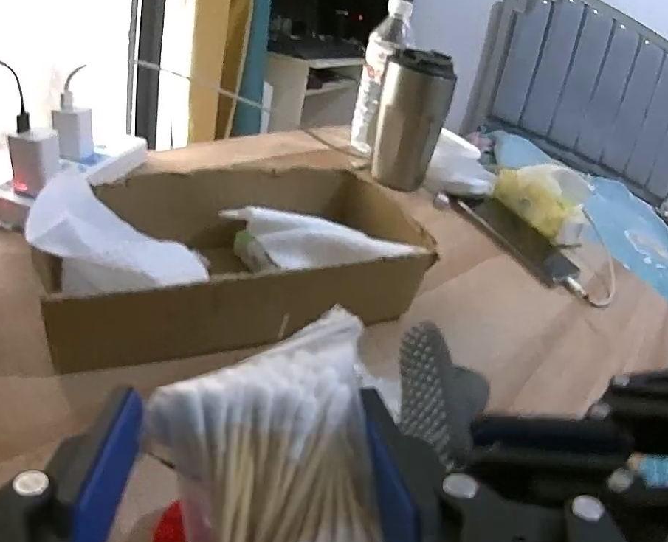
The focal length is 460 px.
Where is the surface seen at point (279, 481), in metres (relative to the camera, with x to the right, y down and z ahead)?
(-0.012, 0.051, 0.101)

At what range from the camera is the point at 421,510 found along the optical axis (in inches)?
2.89

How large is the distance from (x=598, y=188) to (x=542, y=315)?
185.4 centimetres

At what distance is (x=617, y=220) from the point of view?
5.242 ft

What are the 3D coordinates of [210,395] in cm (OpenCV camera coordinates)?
(-3.1, 3.2, 10.9)

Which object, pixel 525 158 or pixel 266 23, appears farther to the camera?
pixel 525 158

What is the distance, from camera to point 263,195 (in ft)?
1.20

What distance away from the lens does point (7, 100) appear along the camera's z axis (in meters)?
1.52

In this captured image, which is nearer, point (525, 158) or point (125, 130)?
point (125, 130)

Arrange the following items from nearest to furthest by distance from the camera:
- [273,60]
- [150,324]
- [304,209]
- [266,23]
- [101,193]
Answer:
[150,324] < [101,193] < [304,209] < [266,23] < [273,60]

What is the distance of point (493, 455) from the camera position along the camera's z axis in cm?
11.8

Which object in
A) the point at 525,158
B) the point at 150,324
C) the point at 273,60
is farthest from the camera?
the point at 525,158

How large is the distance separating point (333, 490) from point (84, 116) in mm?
429

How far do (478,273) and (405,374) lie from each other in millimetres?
302

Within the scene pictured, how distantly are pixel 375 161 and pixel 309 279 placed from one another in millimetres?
333

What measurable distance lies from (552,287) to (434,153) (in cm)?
23.7

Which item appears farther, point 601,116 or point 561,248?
point 601,116

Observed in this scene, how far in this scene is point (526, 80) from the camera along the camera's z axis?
78.10 inches

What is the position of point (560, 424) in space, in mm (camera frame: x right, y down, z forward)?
(75, 47, 128)

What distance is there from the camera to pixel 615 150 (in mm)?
2044

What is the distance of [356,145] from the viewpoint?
25.24 inches

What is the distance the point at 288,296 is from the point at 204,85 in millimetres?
924

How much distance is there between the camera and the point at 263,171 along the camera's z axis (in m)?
0.35
